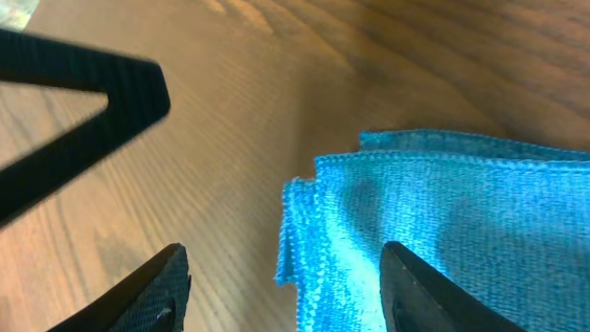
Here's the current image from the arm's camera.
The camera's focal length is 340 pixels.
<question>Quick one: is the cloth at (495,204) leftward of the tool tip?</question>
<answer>no</answer>
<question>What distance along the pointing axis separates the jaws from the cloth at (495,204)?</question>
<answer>36 millimeters</answer>
